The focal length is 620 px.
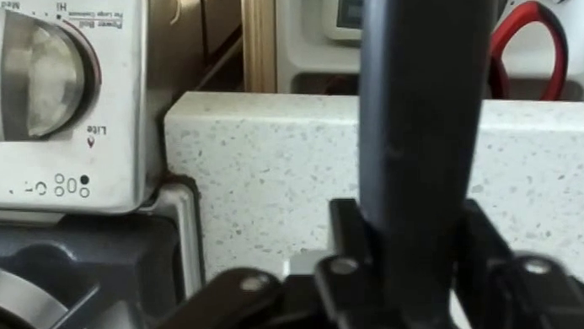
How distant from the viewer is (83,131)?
26.5 centimetres

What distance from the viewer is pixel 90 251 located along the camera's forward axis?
27.0 cm

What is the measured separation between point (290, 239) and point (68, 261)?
0.103 meters

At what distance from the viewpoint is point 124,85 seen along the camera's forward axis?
26.4 centimetres

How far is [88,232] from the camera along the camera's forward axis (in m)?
0.277

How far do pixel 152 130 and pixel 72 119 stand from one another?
3.4 centimetres

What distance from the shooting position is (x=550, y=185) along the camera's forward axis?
279mm

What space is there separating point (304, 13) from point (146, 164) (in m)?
0.159

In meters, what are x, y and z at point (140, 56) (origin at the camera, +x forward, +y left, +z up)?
(0.265, 0.065, 0.046)

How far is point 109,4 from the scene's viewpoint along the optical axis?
0.858ft

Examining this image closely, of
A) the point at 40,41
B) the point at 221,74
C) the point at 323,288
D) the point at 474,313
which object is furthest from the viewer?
the point at 221,74

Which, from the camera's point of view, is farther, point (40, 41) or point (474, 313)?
point (40, 41)

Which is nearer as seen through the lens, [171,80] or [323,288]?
[323,288]

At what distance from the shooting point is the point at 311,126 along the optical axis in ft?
0.916

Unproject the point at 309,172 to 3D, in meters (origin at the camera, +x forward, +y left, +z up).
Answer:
(0.288, -0.008, -0.004)

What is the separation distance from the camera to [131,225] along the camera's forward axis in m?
0.280

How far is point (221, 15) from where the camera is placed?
1.258 feet

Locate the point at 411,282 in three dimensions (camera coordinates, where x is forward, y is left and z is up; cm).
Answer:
(15.8, -3.1, -3.0)

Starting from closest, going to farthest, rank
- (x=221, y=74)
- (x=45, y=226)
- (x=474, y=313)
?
(x=474, y=313)
(x=45, y=226)
(x=221, y=74)

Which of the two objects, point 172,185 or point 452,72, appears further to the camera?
point 172,185

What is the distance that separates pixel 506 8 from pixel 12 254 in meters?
0.318

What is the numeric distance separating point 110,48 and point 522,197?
7.64 inches

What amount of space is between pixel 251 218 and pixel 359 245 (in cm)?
16.4
